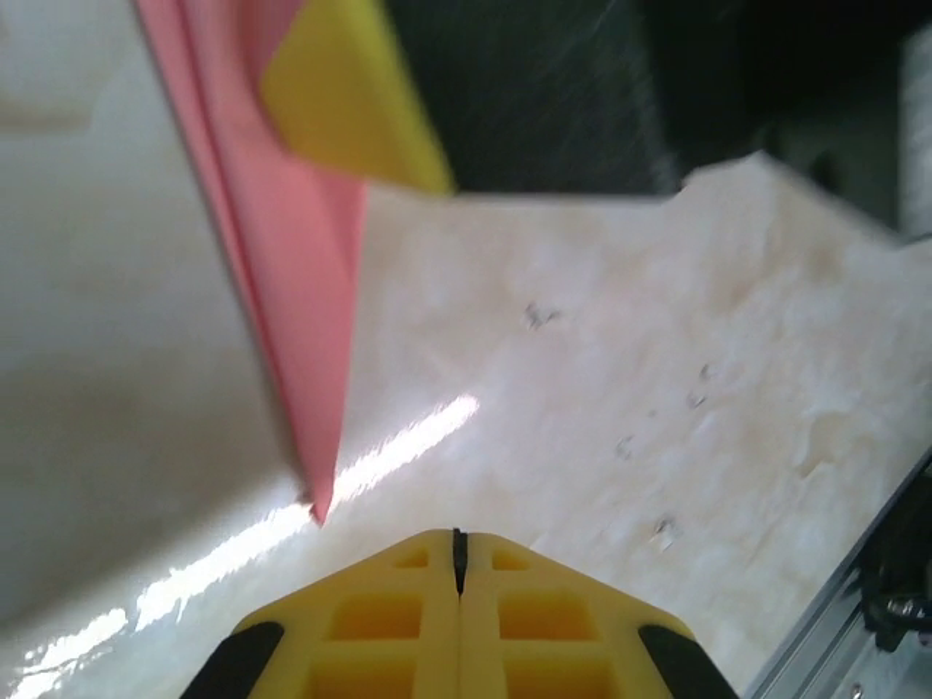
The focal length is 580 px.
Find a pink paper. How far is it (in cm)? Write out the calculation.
Position in the image: (289, 217)
Edge pixels: (229, 261), (362, 215)
Apparent span = sqrt((362 - 229)**2 + (261 - 215)**2) = 141 px
Physical span ~ 2.8 cm
Distance = focal length * physical span / apparent span = 580 * 2.8 / 141 = 11.5 cm
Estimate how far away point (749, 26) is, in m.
0.075
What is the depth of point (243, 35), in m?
0.104
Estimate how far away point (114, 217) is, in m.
0.096
